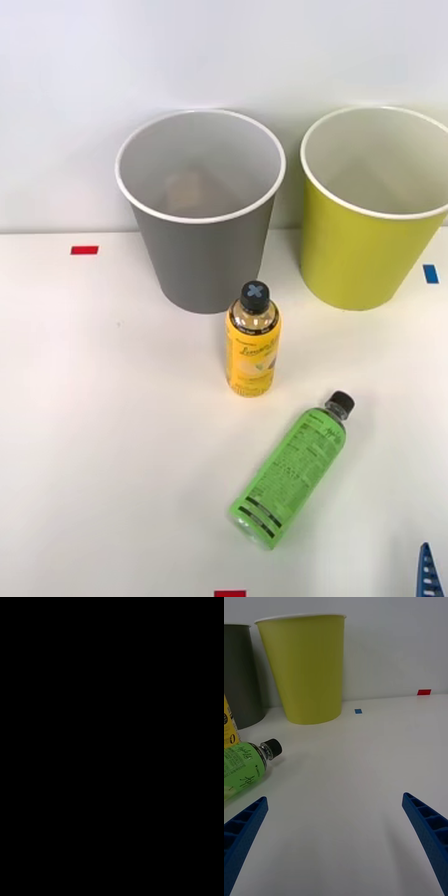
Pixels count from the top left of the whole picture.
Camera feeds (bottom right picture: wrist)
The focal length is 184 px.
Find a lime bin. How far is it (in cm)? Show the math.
Location: (305, 667)
Edge pixels: (300, 615), (300, 724)
Size in the image = 724 - 615 = 109 px
Actual size ≈ 23.0 cm
Distance = focal length × actual size / size in the image = 184 × 23.0 / 109 = 38.8 cm
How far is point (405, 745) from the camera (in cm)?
35.1
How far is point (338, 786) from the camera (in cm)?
26.7
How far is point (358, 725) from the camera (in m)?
0.45
